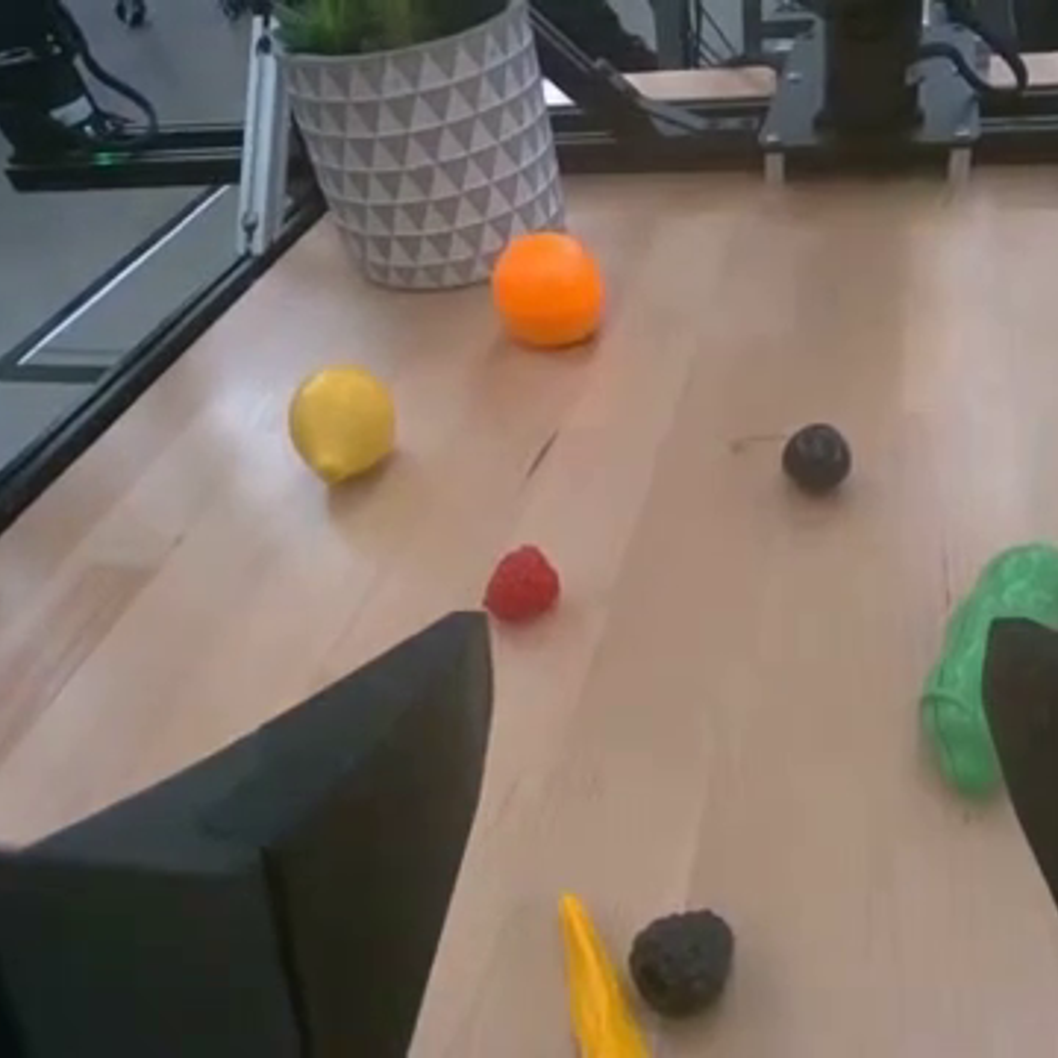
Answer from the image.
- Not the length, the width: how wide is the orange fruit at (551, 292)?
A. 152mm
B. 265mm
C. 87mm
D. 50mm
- D. 50mm
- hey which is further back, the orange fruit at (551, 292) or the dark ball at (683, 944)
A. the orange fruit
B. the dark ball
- A. the orange fruit
